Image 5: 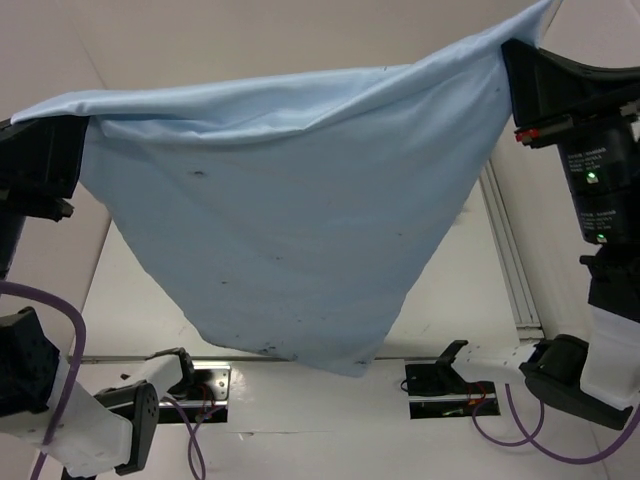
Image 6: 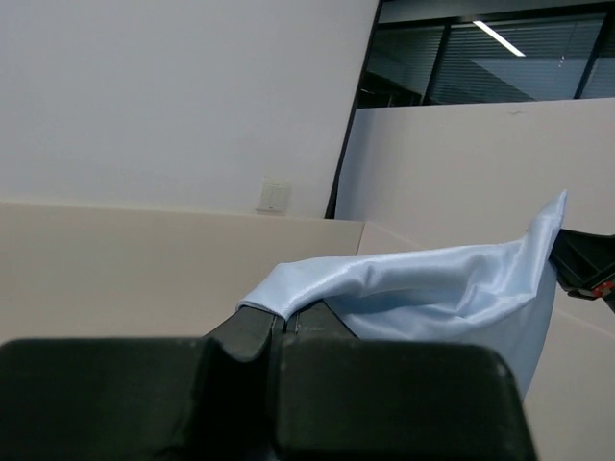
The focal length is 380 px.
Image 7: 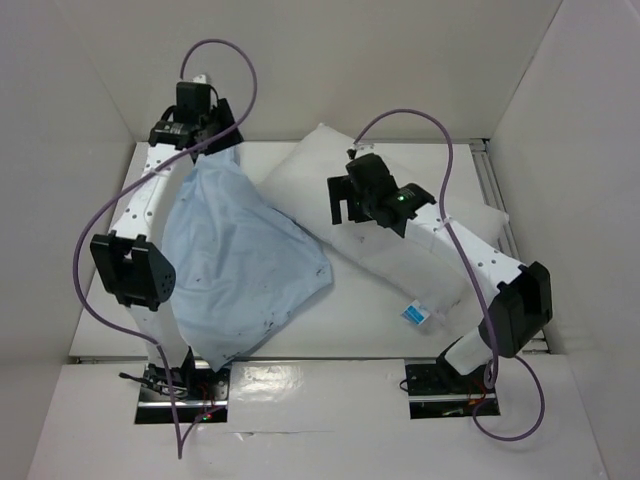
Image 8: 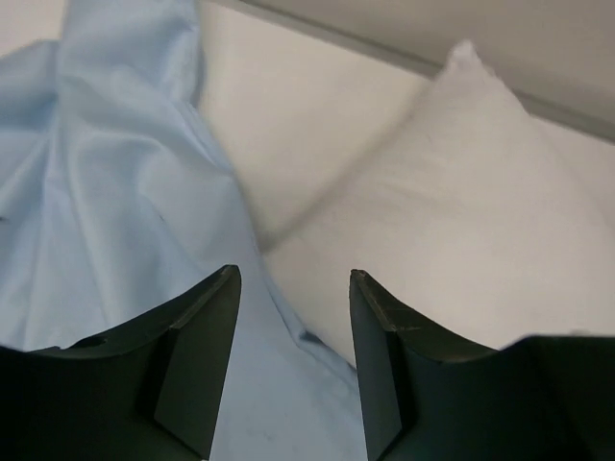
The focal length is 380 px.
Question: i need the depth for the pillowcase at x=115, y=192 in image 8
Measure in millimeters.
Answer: ~356 millimetres

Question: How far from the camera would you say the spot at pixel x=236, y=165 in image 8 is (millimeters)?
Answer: ~387 millimetres

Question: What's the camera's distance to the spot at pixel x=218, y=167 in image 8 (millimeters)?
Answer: ~376 millimetres

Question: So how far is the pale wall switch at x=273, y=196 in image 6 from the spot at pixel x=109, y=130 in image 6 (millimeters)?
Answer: ~418 millimetres

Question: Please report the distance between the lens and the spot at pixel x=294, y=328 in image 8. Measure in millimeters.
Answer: ~365 millimetres

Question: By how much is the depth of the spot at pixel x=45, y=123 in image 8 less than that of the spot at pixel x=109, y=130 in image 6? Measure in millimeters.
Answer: 374 millimetres

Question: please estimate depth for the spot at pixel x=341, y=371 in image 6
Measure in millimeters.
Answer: ~32 millimetres

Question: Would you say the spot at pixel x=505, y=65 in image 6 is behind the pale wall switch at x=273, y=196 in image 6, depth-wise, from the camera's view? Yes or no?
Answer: yes

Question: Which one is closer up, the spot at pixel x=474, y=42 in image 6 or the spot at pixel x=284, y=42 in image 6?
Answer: the spot at pixel x=284, y=42 in image 6

